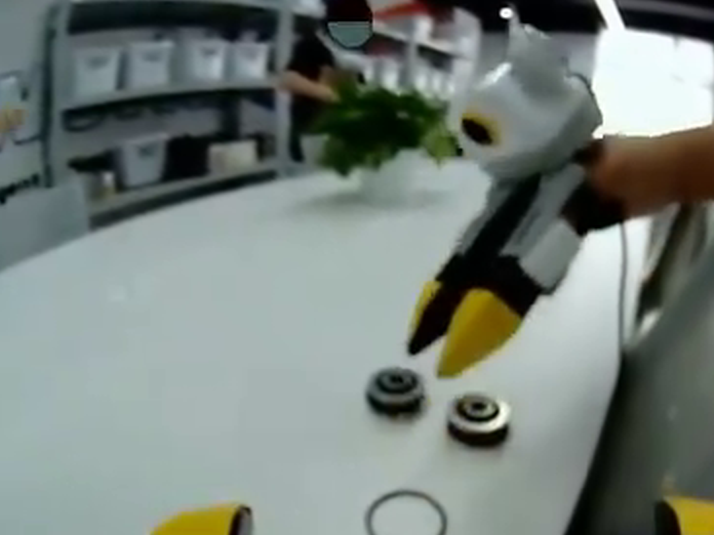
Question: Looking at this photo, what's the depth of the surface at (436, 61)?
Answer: Around 3.926 metres.

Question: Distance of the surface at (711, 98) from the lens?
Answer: Around 3.238 metres.

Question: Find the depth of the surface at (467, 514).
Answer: Around 0.194 metres.

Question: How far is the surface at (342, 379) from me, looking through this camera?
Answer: Around 0.329 metres.

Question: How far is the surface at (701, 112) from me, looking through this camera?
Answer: Around 3.359 metres.

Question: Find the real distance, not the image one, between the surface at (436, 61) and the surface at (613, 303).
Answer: Around 4.156 metres.

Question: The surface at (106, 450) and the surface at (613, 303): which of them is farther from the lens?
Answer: The surface at (613, 303).

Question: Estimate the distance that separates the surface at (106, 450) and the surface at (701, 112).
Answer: Around 5.506 metres.

